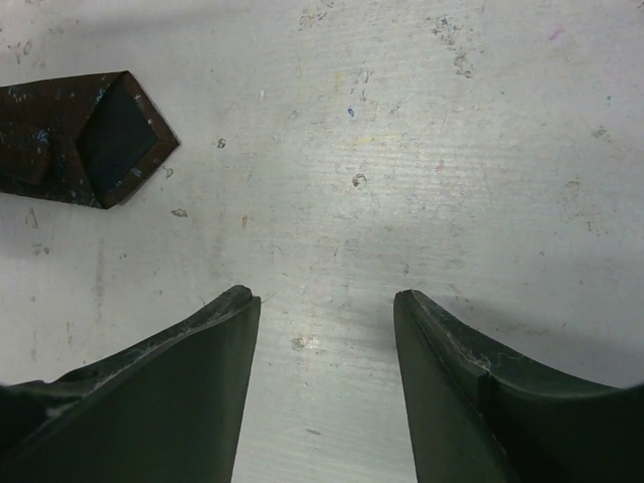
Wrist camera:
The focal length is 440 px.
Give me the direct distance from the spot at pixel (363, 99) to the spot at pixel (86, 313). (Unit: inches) 8.2 inches
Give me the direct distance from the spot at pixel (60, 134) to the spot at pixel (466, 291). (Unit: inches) 9.5 inches
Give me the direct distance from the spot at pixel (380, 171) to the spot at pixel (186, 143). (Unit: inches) 4.3 inches
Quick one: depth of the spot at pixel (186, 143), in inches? 9.3 inches
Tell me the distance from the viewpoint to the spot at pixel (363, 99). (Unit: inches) 7.7 inches
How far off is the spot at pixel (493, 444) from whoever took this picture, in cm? 6.1 centimetres
